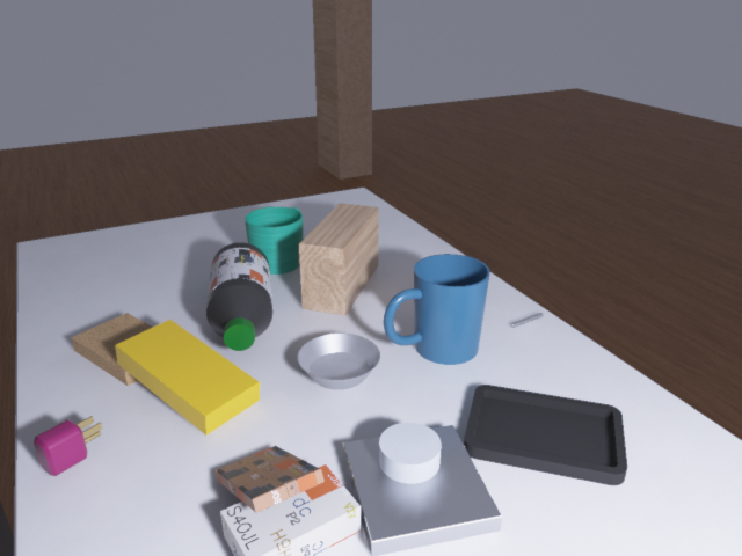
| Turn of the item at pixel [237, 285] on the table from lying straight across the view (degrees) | 80 degrees |
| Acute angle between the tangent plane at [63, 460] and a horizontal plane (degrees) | 90 degrees |
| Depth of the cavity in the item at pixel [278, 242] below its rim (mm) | 65 mm |
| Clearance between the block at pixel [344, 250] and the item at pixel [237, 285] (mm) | 34 mm |
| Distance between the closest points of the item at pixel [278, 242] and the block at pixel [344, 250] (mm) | 40 mm |
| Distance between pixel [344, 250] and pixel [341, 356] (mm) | 117 mm |
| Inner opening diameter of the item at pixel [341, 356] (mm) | 78 mm |
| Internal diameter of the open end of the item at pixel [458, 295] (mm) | 70 mm |
